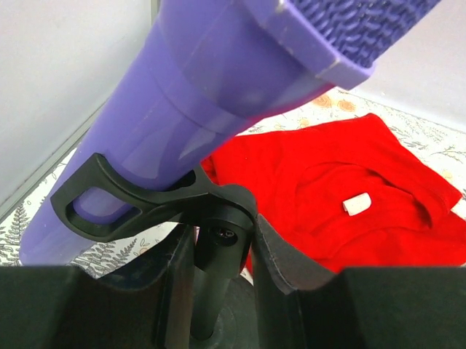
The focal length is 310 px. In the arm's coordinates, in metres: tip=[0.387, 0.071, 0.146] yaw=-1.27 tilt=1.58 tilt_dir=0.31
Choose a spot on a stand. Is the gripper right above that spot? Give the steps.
Stand: at (129, 192)
Where the gripper would land: (199, 308)
Error right in the picture ≈ -0.037 m
Error up in the picture ≈ -0.022 m (measured parallel to the ground, though from here the point appears above the landing spot)
Picture right, in the arm's axes = (cos(yaw), sin(yaw)) = (cos(-1.27), sin(-1.27)) = (0.296, -0.955)
Picture up, in the arm's axes = (-sin(yaw), cos(yaw)) = (0.955, 0.296)
Move = error right * picture right + error up * picture up = -0.037 * (0.296, -0.955) + (-0.022) * (0.955, 0.296) = (-0.032, 0.029) m
Goal = tip + move = (0.387, 0.071) + (-0.032, 0.029) = (0.355, 0.100) m
Distance to move = sqrt((-0.032)^2 + 0.029^2) = 0.043 m
Lined up (within 0.02 m)? 0.043 >= 0.02, so no
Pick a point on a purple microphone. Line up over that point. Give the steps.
Purple microphone: at (211, 95)
Where the gripper would land: (199, 308)
Error right in the picture ≈ -0.016 m (measured parallel to the ground, though from here the point appears right of the landing spot)
Error up in the picture ≈ -0.018 m (measured parallel to the ground, though from here the point appears above the landing spot)
Picture right, in the arm's axes = (cos(yaw), sin(yaw)) = (cos(-1.27), sin(-1.27)) = (0.296, -0.955)
Picture up, in the arm's axes = (-sin(yaw), cos(yaw)) = (0.955, 0.296)
Move = error right * picture right + error up * picture up = -0.016 * (0.296, -0.955) + (-0.018) * (0.955, 0.296) = (-0.022, 0.010) m
Goal = tip + move = (0.387, 0.071) + (-0.022, 0.010) = (0.365, 0.081) m
Distance to move = sqrt((-0.022)^2 + 0.010^2) = 0.024 m
Lined up before moving (within 0.02 m)? 0.024 >= 0.02, so no
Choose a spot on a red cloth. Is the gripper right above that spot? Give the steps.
Red cloth: at (356, 167)
Where the gripper would land: (199, 308)
Error right in the picture ≈ 0.160 m
Error up in the picture ≈ 0.151 m
Picture right, in the arm's axes = (cos(yaw), sin(yaw)) = (cos(-1.27), sin(-1.27)) = (0.296, -0.955)
Picture up, in the arm's axes = (-sin(yaw), cos(yaw)) = (0.955, 0.296)
Move = error right * picture right + error up * picture up = 0.160 * (0.296, -0.955) + 0.151 * (0.955, 0.296) = (0.192, -0.108) m
Goal = tip + move = (0.387, 0.071) + (0.192, -0.108) = (0.579, -0.037) m
Distance to move = sqrt(0.192^2 + (-0.108)^2) = 0.220 m
Lined up (within 0.02 m)? 0.220 >= 0.02, so no
